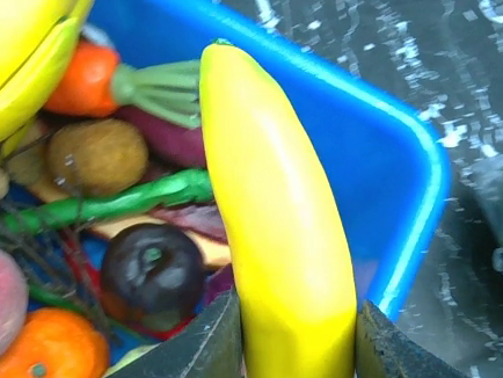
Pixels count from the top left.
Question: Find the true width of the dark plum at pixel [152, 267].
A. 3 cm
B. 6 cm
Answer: B. 6 cm

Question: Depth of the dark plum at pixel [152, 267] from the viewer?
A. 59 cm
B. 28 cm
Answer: B. 28 cm

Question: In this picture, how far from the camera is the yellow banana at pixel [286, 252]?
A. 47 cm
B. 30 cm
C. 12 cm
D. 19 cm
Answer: C. 12 cm

